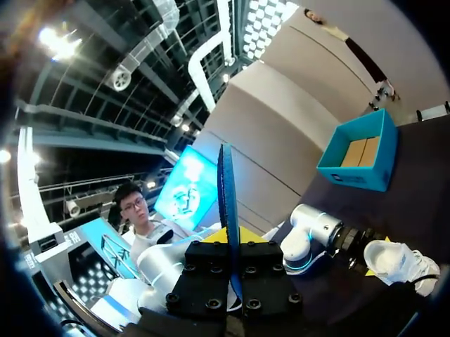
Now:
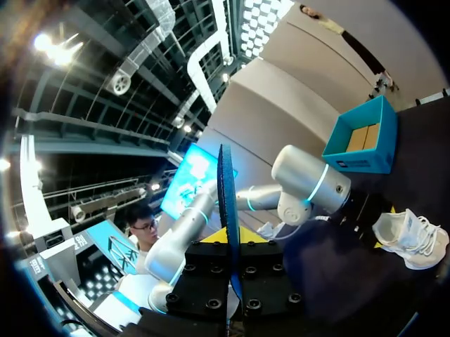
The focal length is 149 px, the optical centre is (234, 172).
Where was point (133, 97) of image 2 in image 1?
[132, 93]
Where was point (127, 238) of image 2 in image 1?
[120, 236]
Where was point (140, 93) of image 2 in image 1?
[140, 88]
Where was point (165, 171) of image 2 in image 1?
[161, 169]
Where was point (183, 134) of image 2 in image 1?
[181, 133]
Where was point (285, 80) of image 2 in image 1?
[284, 84]
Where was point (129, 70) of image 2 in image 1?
[129, 66]
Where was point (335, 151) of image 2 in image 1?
[330, 163]
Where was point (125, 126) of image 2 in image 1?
[123, 122]
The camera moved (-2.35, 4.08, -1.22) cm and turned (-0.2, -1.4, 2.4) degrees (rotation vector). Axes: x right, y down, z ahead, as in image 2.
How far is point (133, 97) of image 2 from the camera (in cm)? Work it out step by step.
Same point in image 1: (132, 93)
Lens distortion: too large to triangulate
Depth ≈ 495.6 cm
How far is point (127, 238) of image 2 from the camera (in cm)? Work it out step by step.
Same point in image 1: (120, 236)
Lens distortion: too large to triangulate
Depth ≈ 188.9 cm
